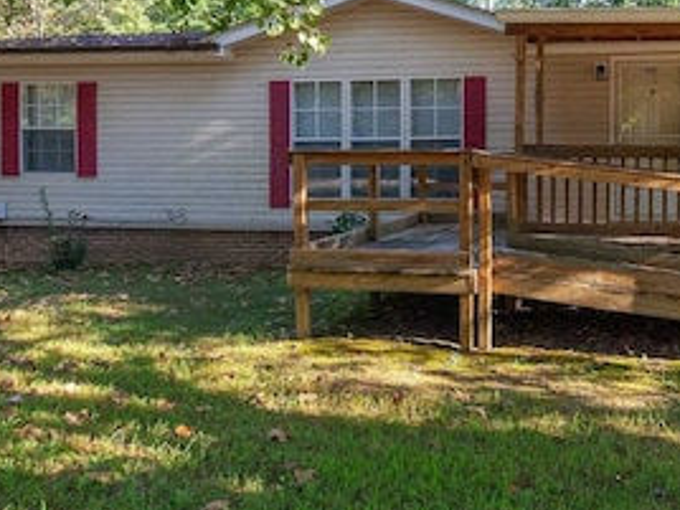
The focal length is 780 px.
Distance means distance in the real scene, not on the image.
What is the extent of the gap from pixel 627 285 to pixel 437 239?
256cm

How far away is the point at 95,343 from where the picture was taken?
22.2 ft

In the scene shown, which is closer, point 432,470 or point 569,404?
point 432,470

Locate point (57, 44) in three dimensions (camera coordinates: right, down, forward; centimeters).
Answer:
(-390, -304, 1194)

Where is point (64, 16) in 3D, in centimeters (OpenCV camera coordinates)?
(-932, -844, 2923)

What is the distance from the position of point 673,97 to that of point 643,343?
457 cm

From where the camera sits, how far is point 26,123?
12.7m

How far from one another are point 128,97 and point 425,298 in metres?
6.00

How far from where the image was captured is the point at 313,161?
21.3ft

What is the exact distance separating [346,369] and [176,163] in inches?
274

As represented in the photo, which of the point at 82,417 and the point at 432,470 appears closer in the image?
the point at 432,470

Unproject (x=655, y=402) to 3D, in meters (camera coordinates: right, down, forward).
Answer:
(1.96, 0.92, 4.63)

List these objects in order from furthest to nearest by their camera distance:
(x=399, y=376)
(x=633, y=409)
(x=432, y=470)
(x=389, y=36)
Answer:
(x=389, y=36) → (x=399, y=376) → (x=633, y=409) → (x=432, y=470)

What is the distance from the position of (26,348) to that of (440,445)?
3856 millimetres

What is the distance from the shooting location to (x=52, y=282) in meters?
10.4

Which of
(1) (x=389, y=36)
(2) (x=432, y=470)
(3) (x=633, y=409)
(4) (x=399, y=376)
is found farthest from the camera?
(1) (x=389, y=36)

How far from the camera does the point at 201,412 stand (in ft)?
15.9

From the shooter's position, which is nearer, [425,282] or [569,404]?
[569,404]

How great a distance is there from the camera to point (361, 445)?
415 cm

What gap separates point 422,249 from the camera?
6.56m

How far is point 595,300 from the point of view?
581 cm

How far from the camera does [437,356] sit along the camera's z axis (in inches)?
236

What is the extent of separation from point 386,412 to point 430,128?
21.1ft
